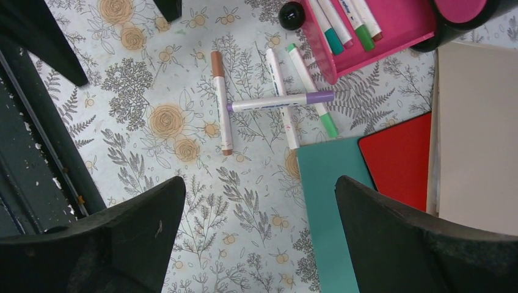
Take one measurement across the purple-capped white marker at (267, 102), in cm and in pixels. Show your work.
Actual size ≈ 12.2 cm
Opposite edges: (227, 107), (334, 95)
Size in pixels = √((334 - 227)² + (107 - 95)²) = 108 px
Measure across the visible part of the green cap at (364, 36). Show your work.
Actual size ≈ 3.0 cm
Opposite edges: (359, 27), (371, 49)
Size in pixels = √((371 - 359)² + (49 - 27)²) = 25 px
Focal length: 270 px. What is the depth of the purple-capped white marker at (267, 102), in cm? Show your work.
Depth = focal length × actual size / size in pixels = 270 × 12.2 / 108 = 30.5 cm
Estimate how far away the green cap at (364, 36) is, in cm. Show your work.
Depth = focal length × actual size / size in pixels = 270 × 3.0 / 25 = 32.4 cm
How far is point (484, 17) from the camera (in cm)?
23.0
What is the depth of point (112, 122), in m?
0.311
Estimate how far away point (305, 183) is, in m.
0.323
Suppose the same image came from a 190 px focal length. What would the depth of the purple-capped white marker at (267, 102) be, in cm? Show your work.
Depth = focal length × actual size / size in pixels = 190 × 12.2 / 108 = 21.5 cm
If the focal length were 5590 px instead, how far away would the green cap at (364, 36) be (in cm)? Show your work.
Depth = focal length × actual size / size in pixels = 5590 × 3.0 / 25 = 670.8 cm
